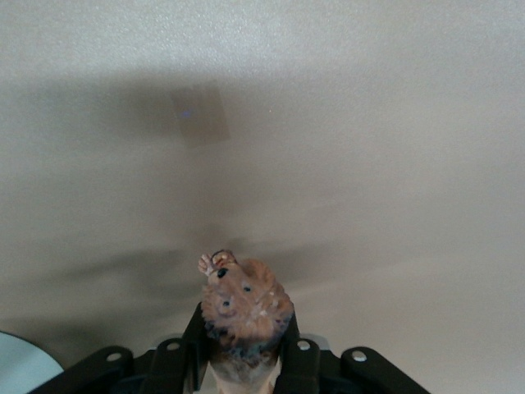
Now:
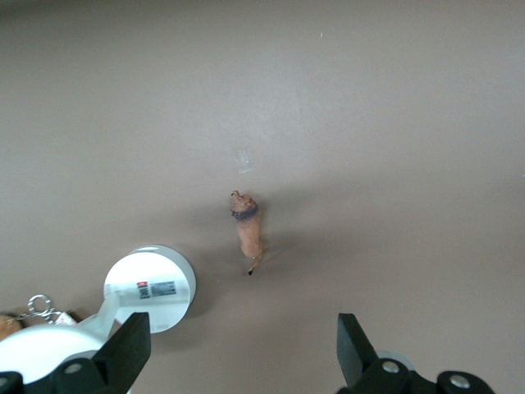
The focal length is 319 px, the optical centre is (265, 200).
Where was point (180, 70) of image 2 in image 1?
out of view
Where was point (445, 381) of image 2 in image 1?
on the gripper
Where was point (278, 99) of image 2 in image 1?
out of view
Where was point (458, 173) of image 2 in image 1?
out of view
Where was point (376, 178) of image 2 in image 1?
[485, 181]
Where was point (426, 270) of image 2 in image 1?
[505, 332]
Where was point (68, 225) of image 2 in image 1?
out of view
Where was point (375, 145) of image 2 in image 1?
[505, 110]
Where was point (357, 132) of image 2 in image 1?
[481, 74]
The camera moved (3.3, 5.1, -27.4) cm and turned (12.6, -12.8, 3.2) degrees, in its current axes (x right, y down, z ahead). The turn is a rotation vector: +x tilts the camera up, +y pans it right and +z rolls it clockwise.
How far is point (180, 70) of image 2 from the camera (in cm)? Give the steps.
Match in image 1: out of view, so can't triangulate
Depth by eye ≈ 42.2 cm
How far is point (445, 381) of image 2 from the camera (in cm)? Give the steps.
Match in image 1: it moves with the camera, so can't triangulate
Depth by eye ≈ 9.7 cm
